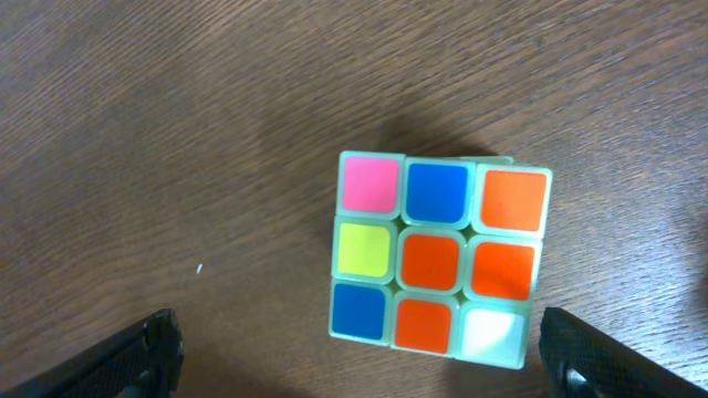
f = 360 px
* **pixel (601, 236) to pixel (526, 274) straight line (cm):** 7.0
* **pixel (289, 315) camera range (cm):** 17.5
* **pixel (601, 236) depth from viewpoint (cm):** 14.0
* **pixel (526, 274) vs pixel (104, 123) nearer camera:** pixel (526, 274)
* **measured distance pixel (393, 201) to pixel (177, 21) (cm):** 14.5
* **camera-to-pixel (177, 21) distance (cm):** 17.0
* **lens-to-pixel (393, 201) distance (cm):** 10.0
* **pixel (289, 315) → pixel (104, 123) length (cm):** 13.9
